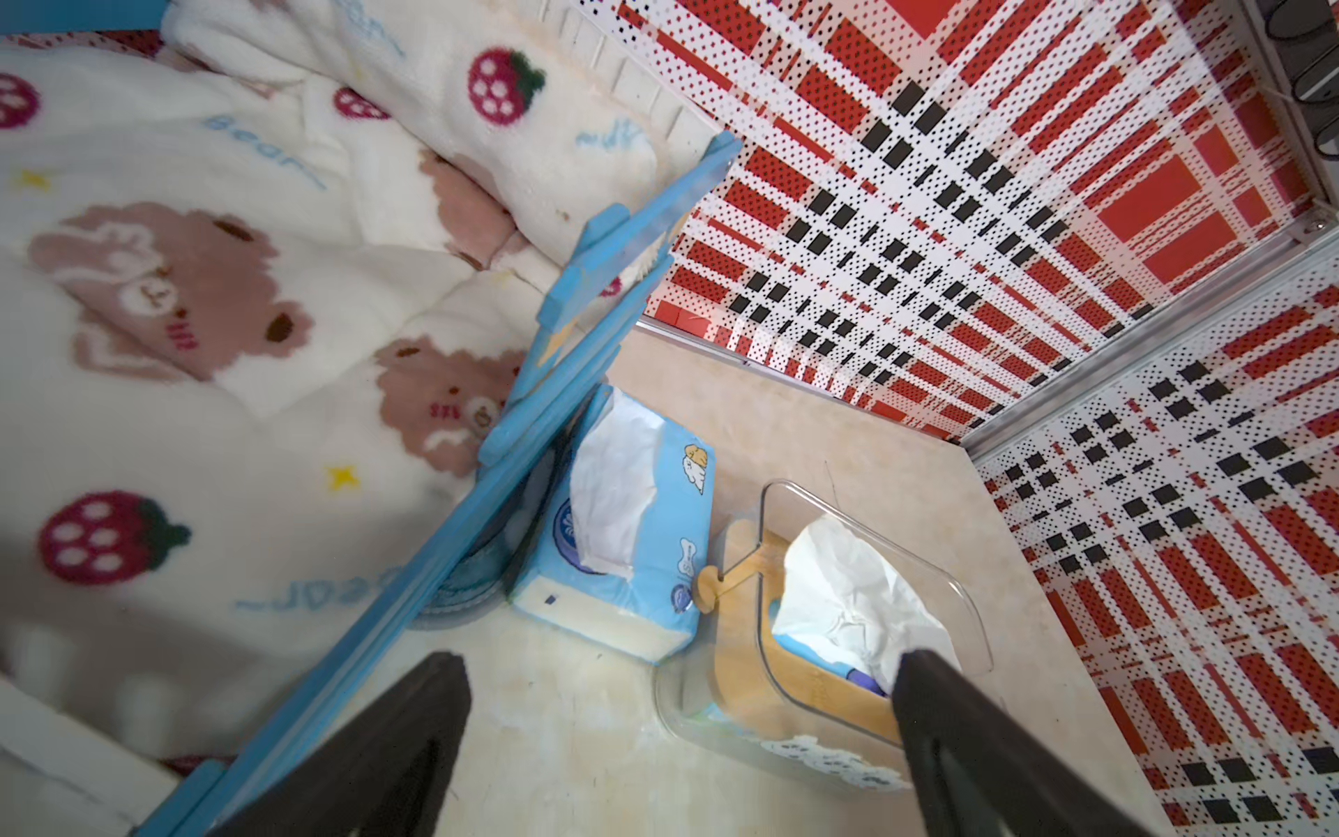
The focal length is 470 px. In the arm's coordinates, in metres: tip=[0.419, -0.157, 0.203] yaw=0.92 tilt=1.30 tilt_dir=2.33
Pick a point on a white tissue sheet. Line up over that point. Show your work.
White tissue sheet: at (853, 608)
Spot straight below the gripper: (462, 810)
Offset right in the image ~ 0.179 m
Offset up in the image ~ 0.091 m
Image right, in the arm's axes = (cos(yaw), sin(yaw)) = (cos(0.92), sin(0.92)) = (0.606, 0.796)
Image up, in the arm's axes = (-sin(yaw), cos(yaw)) = (-0.796, 0.606)
Move = offset right * image right + offset up * image up = 0.179 * (0.606, 0.796) + 0.091 * (-0.796, 0.606) = (0.036, 0.198) m
New position = tip + move = (0.419, -0.157) + (0.036, 0.198) = (0.455, 0.041) m
Length of the move = sqrt(0.036**2 + 0.198**2) = 0.201 m
Lined up before moving (within 0.02 m)? 0.201 >= 0.02, so no
